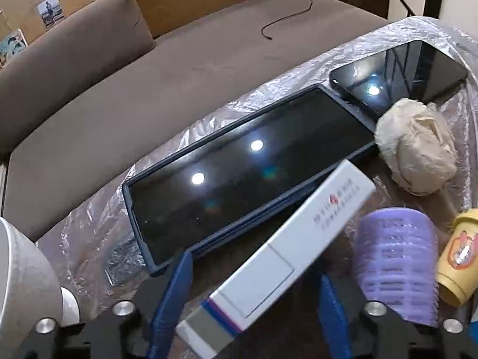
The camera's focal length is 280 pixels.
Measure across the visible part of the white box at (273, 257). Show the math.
Physical size ≈ 1.5 cm
Edge pixels: (262, 246), (295, 279)
Size in pixels = √((295 - 262)² + (279 - 246)²) = 47 px
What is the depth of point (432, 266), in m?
0.09
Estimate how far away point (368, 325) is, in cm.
6.6
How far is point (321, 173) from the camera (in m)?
0.14
